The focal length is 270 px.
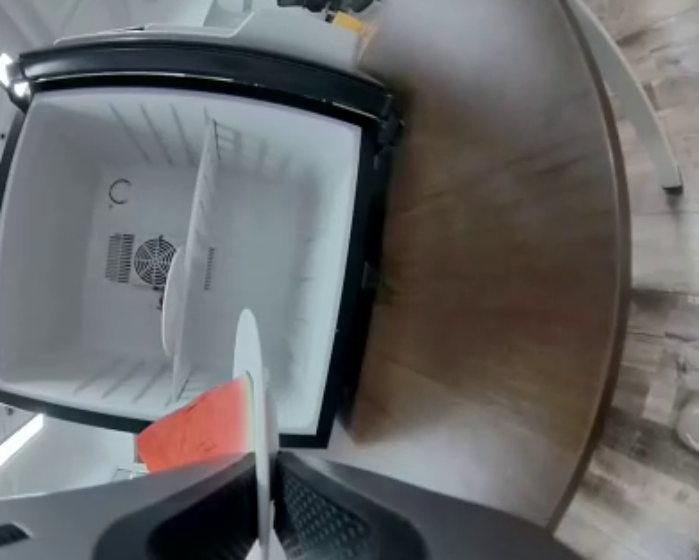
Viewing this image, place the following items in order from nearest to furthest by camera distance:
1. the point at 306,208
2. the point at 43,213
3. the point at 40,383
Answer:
1. the point at 40,383
2. the point at 43,213
3. the point at 306,208

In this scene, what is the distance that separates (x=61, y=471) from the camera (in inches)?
67.58

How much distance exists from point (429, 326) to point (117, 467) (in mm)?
4732

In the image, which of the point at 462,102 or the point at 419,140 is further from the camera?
the point at 419,140

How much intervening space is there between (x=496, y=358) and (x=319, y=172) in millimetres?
347

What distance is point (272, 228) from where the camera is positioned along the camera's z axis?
0.480 metres

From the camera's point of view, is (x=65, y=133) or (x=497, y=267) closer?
(x=497, y=267)

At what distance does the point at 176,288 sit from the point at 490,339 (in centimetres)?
31.0

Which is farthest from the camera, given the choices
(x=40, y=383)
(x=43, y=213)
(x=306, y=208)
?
(x=306, y=208)

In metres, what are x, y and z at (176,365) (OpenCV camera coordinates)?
(-0.211, 0.103, 0.274)

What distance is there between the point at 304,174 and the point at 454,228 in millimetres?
279

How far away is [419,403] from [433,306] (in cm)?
8.7

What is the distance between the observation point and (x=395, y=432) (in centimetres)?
24.4

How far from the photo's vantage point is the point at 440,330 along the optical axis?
231 millimetres

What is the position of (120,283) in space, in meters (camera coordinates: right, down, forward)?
(-0.403, -0.007, 0.373)

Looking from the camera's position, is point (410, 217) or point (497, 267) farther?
point (410, 217)

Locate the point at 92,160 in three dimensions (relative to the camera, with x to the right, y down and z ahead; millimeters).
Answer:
(-417, -231, 318)

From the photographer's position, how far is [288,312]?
467 millimetres

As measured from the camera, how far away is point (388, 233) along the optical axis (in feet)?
1.085

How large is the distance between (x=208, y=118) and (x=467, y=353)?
0.375 metres

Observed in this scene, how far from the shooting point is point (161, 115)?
26.7 centimetres

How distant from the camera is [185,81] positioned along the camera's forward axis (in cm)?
24.0

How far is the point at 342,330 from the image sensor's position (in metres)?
0.311
